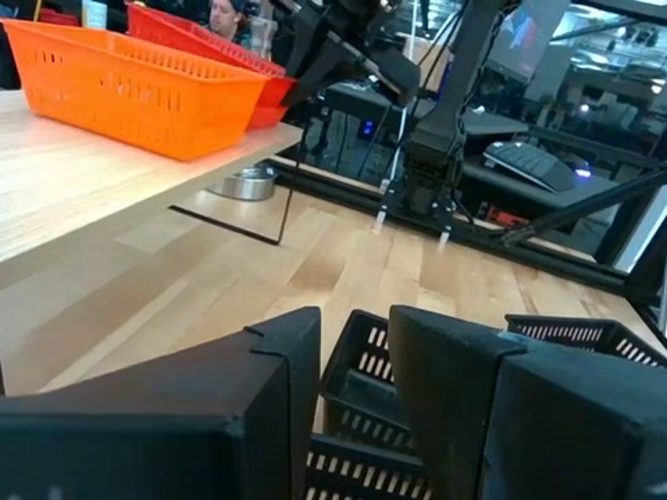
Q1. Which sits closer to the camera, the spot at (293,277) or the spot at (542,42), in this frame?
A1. The spot at (293,277) is closer to the camera.

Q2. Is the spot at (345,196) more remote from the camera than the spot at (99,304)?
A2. yes

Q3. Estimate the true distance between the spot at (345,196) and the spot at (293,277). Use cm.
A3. Approximately 36.2 cm.

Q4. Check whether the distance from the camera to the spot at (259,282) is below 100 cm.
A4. yes

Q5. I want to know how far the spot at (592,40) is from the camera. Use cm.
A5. Looks like 246.1 cm.

